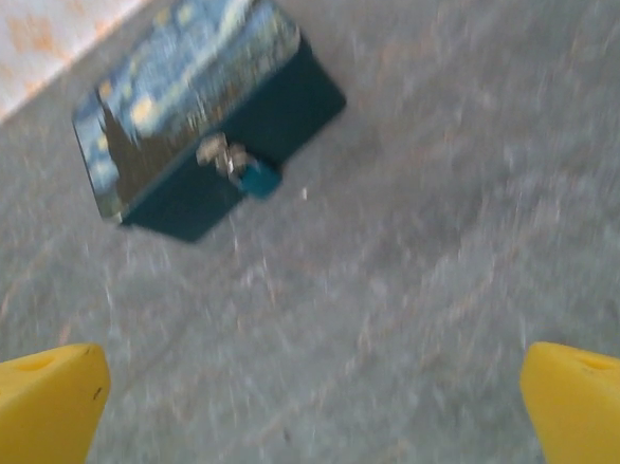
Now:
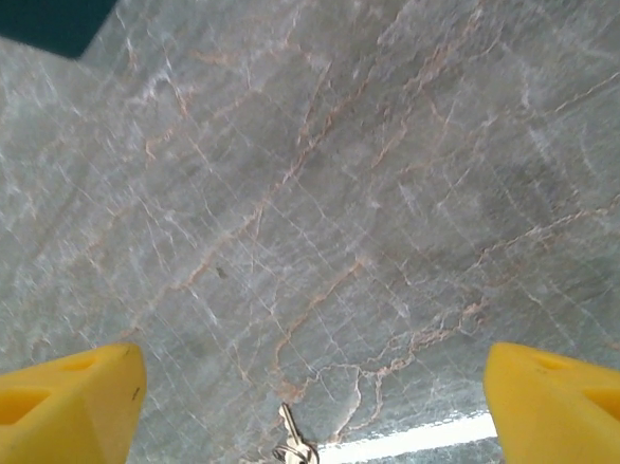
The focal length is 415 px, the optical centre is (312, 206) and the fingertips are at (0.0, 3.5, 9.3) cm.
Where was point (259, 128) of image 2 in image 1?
[331, 326]
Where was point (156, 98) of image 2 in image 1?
[251, 286]
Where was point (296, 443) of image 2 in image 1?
out of view
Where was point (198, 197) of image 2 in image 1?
[275, 369]
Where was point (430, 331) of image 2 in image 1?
out of view
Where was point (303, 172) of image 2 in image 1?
[361, 367]
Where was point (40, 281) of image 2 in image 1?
[122, 418]
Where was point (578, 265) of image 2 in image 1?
out of view
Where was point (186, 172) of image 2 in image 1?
[268, 348]
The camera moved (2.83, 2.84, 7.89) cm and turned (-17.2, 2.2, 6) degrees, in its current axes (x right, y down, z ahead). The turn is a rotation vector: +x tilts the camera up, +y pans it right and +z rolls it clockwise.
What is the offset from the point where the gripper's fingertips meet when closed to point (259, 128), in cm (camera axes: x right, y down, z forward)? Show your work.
Match in image 1: (331, 326)
Lens distortion: small
Corrected for the turn = (331, 326) rotated by (17.2, -2.2, -6) degrees = (320, 197)
Parallax in y = 197 - 128 = 69 px
Pixels from centre = 197 - 206 = -9 px
Depth = (focal length × move down - pixels from centre × move ahead) / parallax = (415 × 2.84 - (-9) × 7.89) / 69 = (1178.6 - (-71.01)) / 69 = 1249.61 / 69 = 18.1 cm
Right of the camera = (x - centre x) × depth / focal length = (259 - 312) × 18.1 / 415 = -2.3 cm
Down from the camera = (y - centre y) × depth / focal length = (128 - 206) × 18.1 / 415 = -3.4 cm
Offset = (right, down, depth) - fingertips = (-2.3, -3.4, 18.1) - (0.0, 3.5, 9.3) = (-2.3, -6.9, 8.8) cm
Between the fingers? no
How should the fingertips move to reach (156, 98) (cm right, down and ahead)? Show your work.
Match in image 1: (251, 286)
Lens distortion: small
Corrected for the turn = (251, 286) rotated by (17.2, -2.2, -6) degrees = (238, 167)
Parallax in x = 238 - 156 = 82 px
Pixels from centre = 238 - 312 = -74 px
Depth = (focal length × move right - pixels from centre × move ahead) / parallax = (415 × 2.83 - (-74) × 7.89) / 82 = (1174.45 - (-583.86)) / 82 = 1758.31 / 82 = 21.4 cm
Right of the camera = (x - centre x) × depth / focal length = (156 - 312) × 21.4 / 415 = -8.0 cm
Down from the camera = (y - centre y) × depth / focal length = (98 - 206) × 21.4 / 415 = -5.6 cm
Offset = (right, down, depth) - fingertips = (-8.0, -5.6, 21.4) - (0.0, 3.5, 9.3) = (-8.0, -9.1, 12.1) cm
Between the fingers? no
